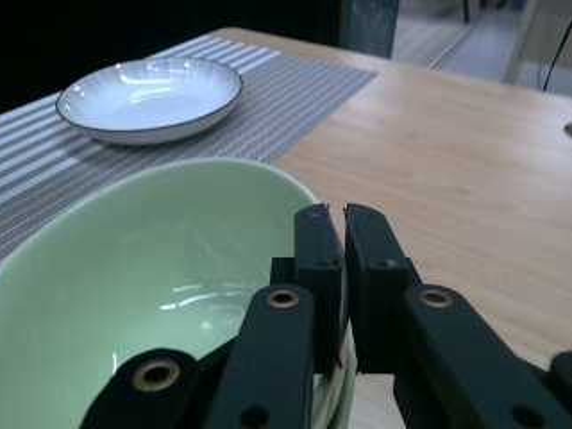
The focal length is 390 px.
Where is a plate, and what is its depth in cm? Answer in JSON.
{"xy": [145, 102], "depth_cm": 42.9}
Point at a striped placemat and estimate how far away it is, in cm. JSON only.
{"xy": [9, 176], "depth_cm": 33.4}
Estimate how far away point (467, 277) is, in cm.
25.1
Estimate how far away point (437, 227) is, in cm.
28.6
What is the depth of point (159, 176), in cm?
16.2
